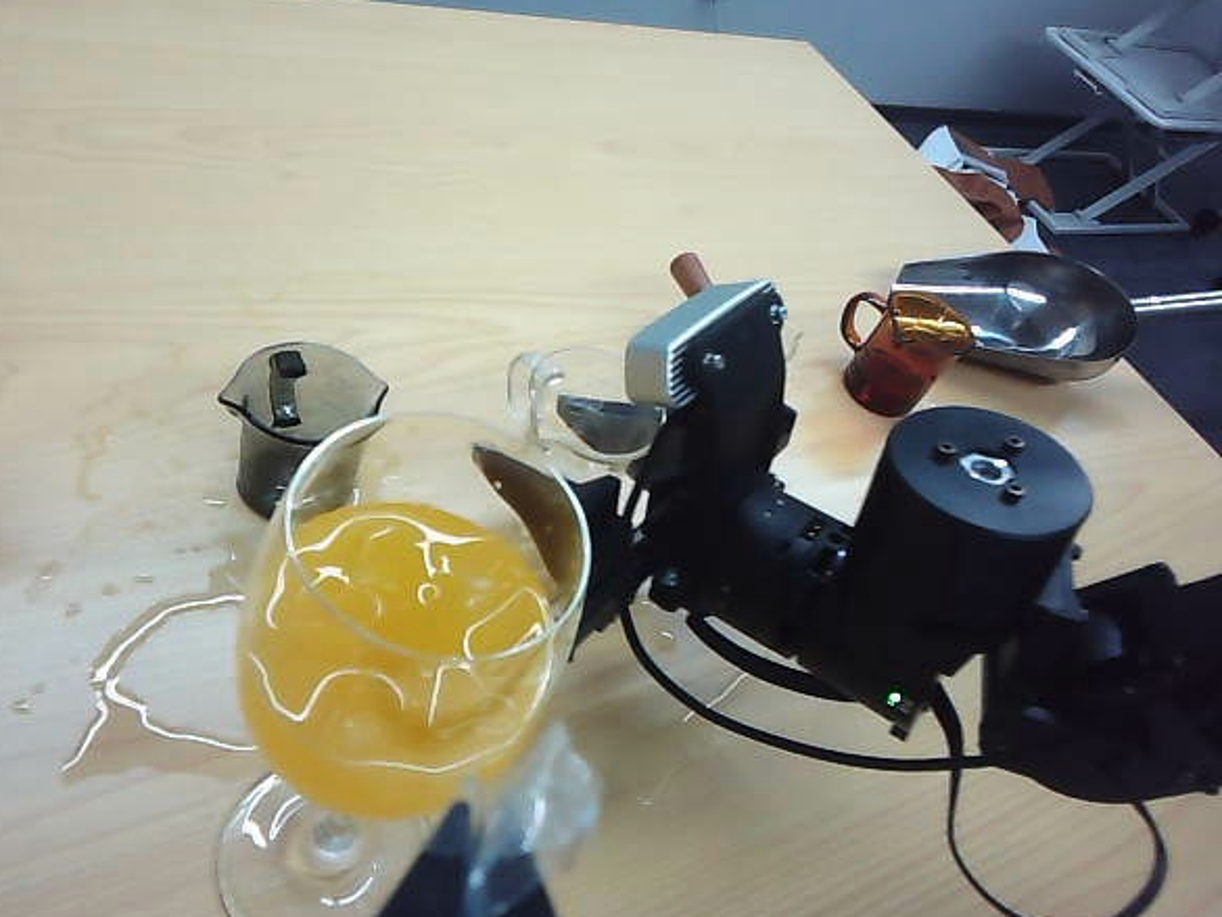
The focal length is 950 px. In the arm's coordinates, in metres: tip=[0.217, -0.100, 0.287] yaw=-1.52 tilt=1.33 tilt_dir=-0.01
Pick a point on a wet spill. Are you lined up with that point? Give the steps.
Wet spill: at (147, 669)
Spot straight below the gripper: below the image
Offset right in the image ~ -0.099 m
Offset up in the image ~ 0.163 m
Image right, in the arm's axes = (cos(yaw), sin(yaw)) = (cos(-1.52), sin(-1.52)) = (0.051, -0.999)
Image up, in the arm's axes = (-sin(yaw), cos(yaw)) = (0.999, 0.051)
Move = offset right * image right + offset up * image up = -0.099 * (0.051, -0.999) + 0.163 * (0.999, 0.051) = (0.158, 0.107) m
New position = tip + move = (0.217, -0.100) + (0.158, 0.107) = (0.375, 0.007) m
Distance to move = sqrt(0.158**2 + 0.107**2) = 0.191 m
Lined up (within 0.02 m)? 0.191 >= 0.02, so no
